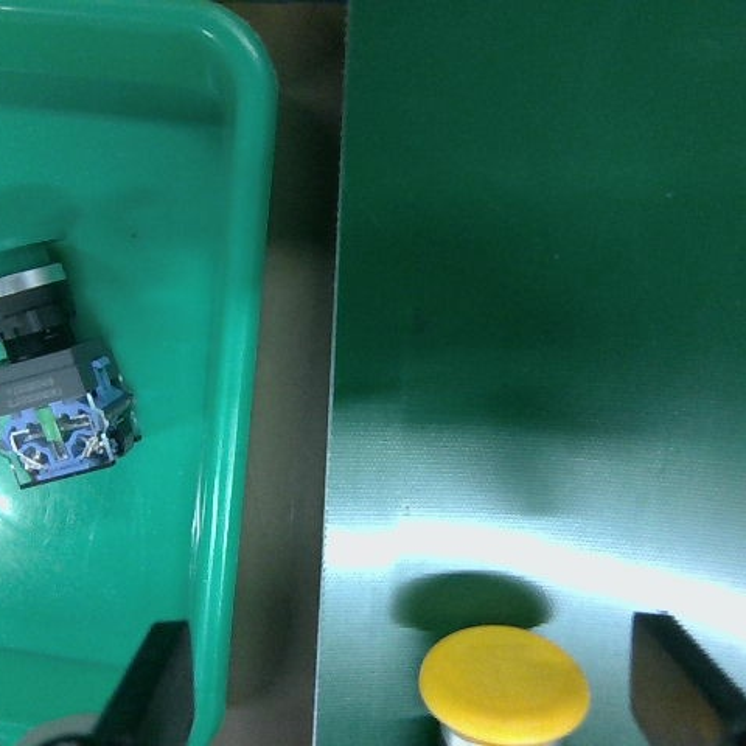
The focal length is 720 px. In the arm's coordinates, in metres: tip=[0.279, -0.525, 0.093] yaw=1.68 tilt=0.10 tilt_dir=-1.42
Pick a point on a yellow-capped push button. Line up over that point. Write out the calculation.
Yellow-capped push button: at (499, 687)
Spot straight below the gripper: (409, 582)
Gap right in the image ≈ 0.021 m
Gap up in the image ≈ -0.016 m
Image right, in the arm's axes = (cos(yaw), sin(yaw)) = (cos(1.68), sin(1.68)) = (-0.109, 0.994)
Image up, in the arm's axes = (-sin(yaw), cos(yaw)) = (-0.994, -0.109)
Move = gap right × image right + gap up × image up = 0.021 × (-0.109, 0.994) + (-0.016) × (-0.994, -0.109) = (0.014, 0.023) m
New position = tip + move = (0.279, -0.525) + (0.014, 0.023) = (0.293, -0.502) m
Length of the move = √(0.014² + 0.023²) = 0.027 m
Lined up already (within 0.02 m)? 0.027 ≥ 0.02, so no
